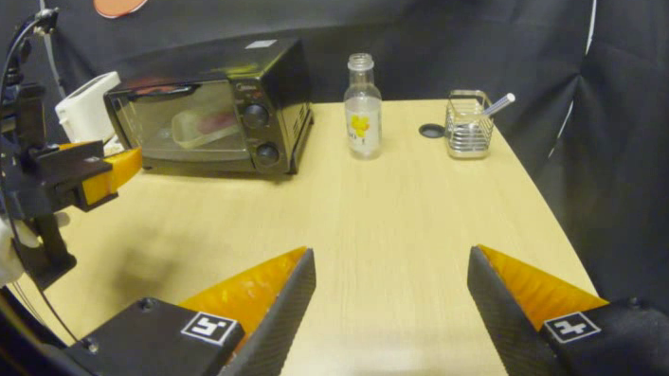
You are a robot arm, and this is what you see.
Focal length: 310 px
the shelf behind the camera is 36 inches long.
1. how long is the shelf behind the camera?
it's 36 inches long.
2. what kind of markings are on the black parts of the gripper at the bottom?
they have square black and white marker tags on them.
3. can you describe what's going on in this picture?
a light wood table stands in front of dark fabric, with a black toaster oven, a clear bottle and a small wire basket toward the back. two gripper fingers with orange parts reach in from the bottom, and another gripper is at the left edge. the middle of the table is empty.
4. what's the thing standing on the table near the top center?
it's a clear bottle.
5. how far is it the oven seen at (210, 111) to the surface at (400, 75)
0.507 metres
